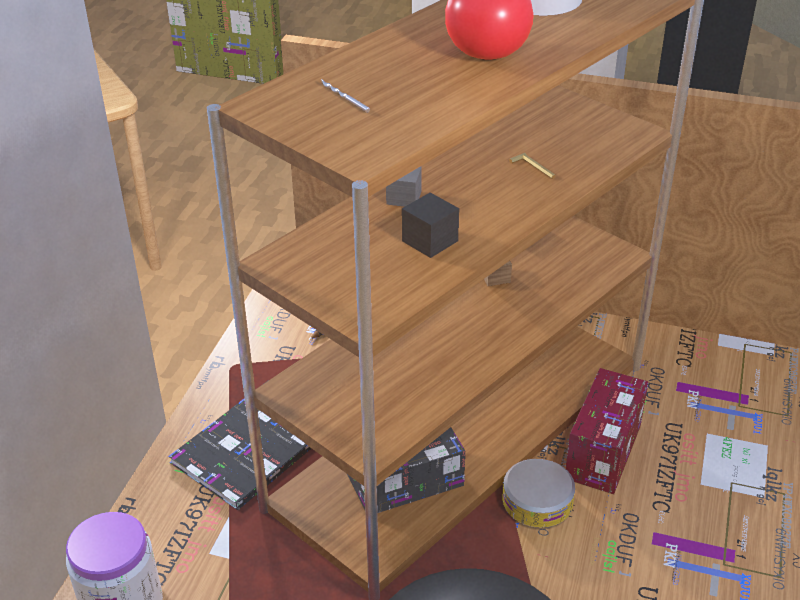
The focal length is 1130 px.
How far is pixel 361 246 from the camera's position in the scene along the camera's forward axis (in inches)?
37.15

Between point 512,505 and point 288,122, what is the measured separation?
0.57 metres

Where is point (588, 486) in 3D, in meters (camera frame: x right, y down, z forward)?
(0.231, 0.229, 1.383)

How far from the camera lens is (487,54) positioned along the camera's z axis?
1.05 meters

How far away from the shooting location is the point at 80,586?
1.17 meters

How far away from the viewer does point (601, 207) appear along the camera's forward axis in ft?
5.48

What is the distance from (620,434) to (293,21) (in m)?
2.80

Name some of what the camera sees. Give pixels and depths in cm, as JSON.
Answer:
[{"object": "jar", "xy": [112, 560], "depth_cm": 116.2}, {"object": "box", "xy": [606, 430], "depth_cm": 134.5}]

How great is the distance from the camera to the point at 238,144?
3219 mm

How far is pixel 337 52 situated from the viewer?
1092mm

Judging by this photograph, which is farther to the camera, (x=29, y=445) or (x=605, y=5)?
(x=29, y=445)

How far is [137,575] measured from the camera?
1175 mm

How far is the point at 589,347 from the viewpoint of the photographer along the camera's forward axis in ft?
5.11

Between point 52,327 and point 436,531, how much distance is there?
0.69m

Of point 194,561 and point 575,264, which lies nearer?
point 194,561

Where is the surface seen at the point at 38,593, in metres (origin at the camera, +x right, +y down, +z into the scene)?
(-0.565, 0.459, 1.761)

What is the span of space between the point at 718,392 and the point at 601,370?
0.19 meters

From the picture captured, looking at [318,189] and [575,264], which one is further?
[318,189]
